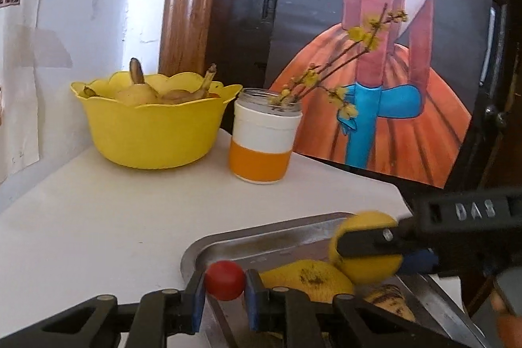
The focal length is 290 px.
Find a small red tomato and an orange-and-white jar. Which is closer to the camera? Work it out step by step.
Small red tomato: at (223, 276), depth ≈ 13.9 cm
Orange-and-white jar: at (263, 137), depth ≈ 32.4 cm
Comparison: 13.9 < 32.4
Answer: small red tomato
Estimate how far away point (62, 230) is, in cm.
23.8
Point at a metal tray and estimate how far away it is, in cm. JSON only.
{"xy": [261, 248], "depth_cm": 25.0}
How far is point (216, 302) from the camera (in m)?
0.198
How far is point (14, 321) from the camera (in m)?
0.150
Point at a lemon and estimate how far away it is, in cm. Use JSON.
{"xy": [369, 269], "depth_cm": 17.2}
